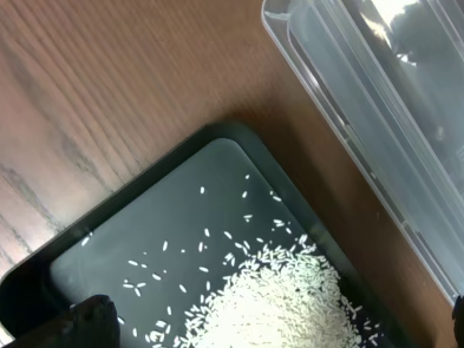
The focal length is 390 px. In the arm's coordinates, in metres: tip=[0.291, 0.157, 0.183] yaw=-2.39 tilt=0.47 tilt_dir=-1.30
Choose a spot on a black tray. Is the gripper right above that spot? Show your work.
Black tray: at (158, 211)
Where the gripper would land: (222, 215)
Offset right in the picture ≈ -0.045 m
Offset up in the picture ≈ 0.003 m
Picture right, in the arm's axes = (cos(yaw), sin(yaw)) = (cos(-2.39), sin(-2.39)) = (-0.731, -0.683)
Picture up, in the arm's axes = (-sin(yaw), cos(yaw)) = (0.683, -0.731)
Move = offset right * picture right + offset up * picture up = -0.045 * (-0.731, -0.683) + 0.003 * (0.683, -0.731) = (0.035, 0.029) m
Goal = tip + move = (0.291, 0.157) + (0.035, 0.029) = (0.326, 0.186) m
Length of the move = sqrt(0.035^2 + 0.029^2) = 0.045 m
Lined up (within 0.02 m)? 0.045 >= 0.02, so no
